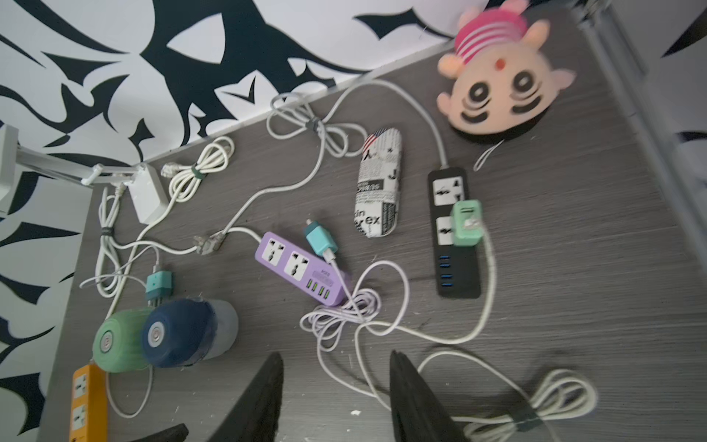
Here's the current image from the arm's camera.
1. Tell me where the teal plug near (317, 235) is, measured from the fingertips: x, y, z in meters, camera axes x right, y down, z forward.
-0.034, -0.033, 0.271
